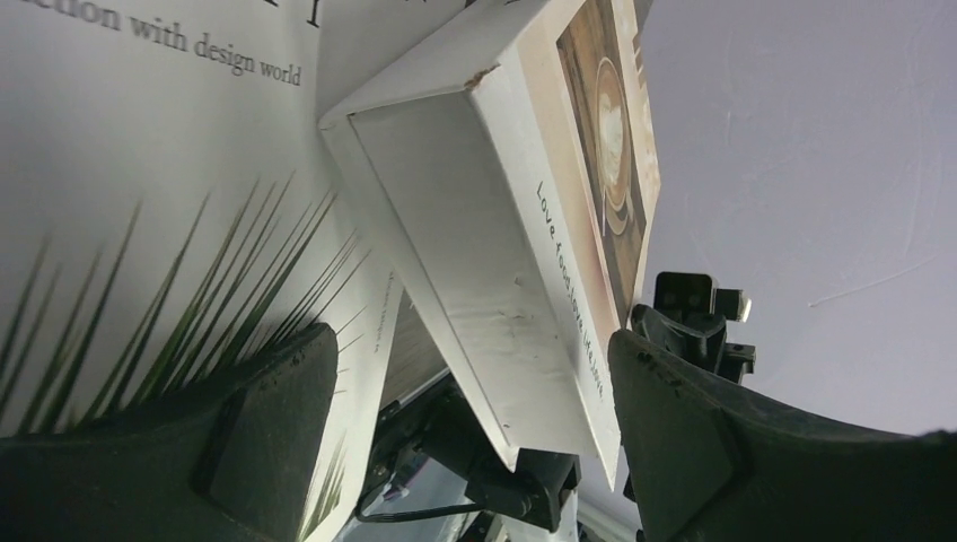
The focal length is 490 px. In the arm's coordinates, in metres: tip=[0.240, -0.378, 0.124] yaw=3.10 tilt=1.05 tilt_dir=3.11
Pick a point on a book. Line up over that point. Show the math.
Book: pixel (490, 140)
Going straight down, the gripper lands at: (470, 332)
Offset right in the picture ≈ 0.005 m
Offset up in the picture ≈ 0.067 m
Picture right, in the arm's axes = (cos(yaw), sin(yaw)) = (cos(3.10), sin(3.10)) = (-0.999, 0.042)
Picture up, in the arm's axes = (-sin(yaw), cos(yaw)) = (-0.042, -0.999)
Move = offset right × picture right + offset up × picture up = 0.005 × (-0.999, 0.042) + 0.067 × (-0.042, -0.999) = (-0.008, -0.067) m
Target = tip + move = (0.240, -0.378) + (-0.008, -0.067) = (0.232, -0.445) m
Length of the move = √((-0.008)² + (-0.067)²) = 0.067 m
Lined up before the move (within 0.02 m)? 0.067 ≥ 0.02, so no
